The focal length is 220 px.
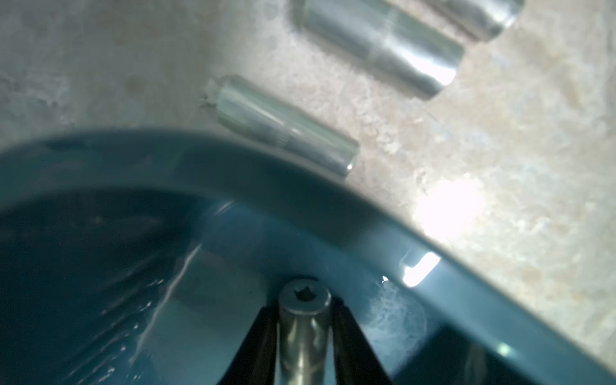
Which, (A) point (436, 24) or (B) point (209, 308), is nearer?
(A) point (436, 24)

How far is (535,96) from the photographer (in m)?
0.072

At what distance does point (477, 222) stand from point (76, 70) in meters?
0.168

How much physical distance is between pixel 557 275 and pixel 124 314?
0.178 m

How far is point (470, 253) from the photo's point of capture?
0.086 m

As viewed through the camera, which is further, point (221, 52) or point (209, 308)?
point (209, 308)

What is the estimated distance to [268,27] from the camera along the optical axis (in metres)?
0.075

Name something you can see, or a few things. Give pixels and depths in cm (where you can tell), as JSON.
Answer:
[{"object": "box wall", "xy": [299, 180]}, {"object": "silver socket", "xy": [304, 319], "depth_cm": 8.0}]

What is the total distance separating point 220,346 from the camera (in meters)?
0.105

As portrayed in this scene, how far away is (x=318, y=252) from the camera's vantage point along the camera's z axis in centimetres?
8.9

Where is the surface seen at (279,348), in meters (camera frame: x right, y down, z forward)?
(-0.010, 0.058, 0.088)

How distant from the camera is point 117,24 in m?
0.081

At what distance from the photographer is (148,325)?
104 millimetres

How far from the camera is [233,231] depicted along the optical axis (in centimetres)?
9.1

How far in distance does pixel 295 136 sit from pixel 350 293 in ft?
0.213

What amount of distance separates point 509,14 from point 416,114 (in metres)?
0.034

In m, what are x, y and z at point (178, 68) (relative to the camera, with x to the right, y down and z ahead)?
(-0.048, -0.045, 0.082)
